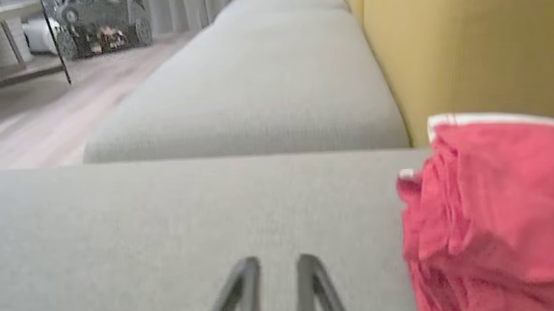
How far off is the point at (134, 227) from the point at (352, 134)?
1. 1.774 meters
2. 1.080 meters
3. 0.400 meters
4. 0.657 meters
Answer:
3
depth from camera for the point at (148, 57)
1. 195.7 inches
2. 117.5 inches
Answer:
2
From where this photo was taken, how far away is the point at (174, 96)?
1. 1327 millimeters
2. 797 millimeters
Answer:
2
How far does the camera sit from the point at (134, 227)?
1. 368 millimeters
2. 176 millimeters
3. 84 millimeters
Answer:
1
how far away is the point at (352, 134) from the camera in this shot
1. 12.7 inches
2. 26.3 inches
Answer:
2
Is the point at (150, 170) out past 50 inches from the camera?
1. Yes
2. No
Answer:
2
